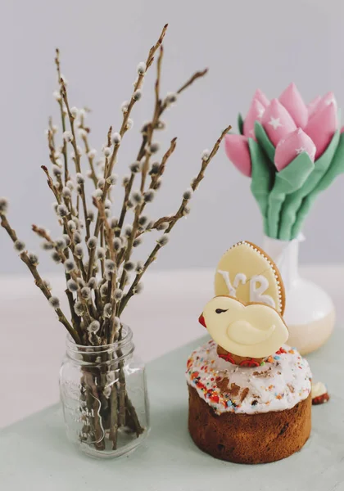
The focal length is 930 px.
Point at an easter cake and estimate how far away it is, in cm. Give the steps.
Pixel: (248, 367)
Endpoints: (243, 241), (251, 462)
Span in pixels = sqrt((251 - 243)^2 + (462 - 241)^2) = 221 px
True span ≈ 19.4 cm
Distance = focal length * true span / span in pixels = 930 * 19.4 / 221 = 81.6 cm
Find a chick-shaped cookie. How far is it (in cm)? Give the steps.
Pixel: (243, 330)
Endpoints: (202, 313), (282, 344)
Span in pixels = sqrt((282 - 202)^2 + (344 - 313)^2) = 86 px
True span ≈ 7.3 cm
Distance = focal length * true span / span in pixels = 930 * 7.3 / 86 = 78.9 cm
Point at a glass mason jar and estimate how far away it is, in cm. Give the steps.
Pixel: (104, 396)
Endpoints: (101, 347), (109, 457)
Span in pixels = sqrt((109 - 101)^2 + (457 - 347)^2) = 110 px
True span ≈ 9.7 cm
Distance = focal length * true span / span in pixels = 930 * 9.7 / 110 = 82.0 cm
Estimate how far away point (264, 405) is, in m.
0.798
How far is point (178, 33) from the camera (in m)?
1.334
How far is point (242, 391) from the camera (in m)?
0.805
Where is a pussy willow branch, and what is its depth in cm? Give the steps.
Pixel: (122, 134)
Endpoints: (88, 277), (166, 24)
Span in pixels = sqrt((166 - 88)^2 + (277 - 24)^2) = 265 px
True span ≈ 21.1 cm
Distance = focal length * true span / span in pixels = 930 * 21.1 / 265 = 74.0 cm
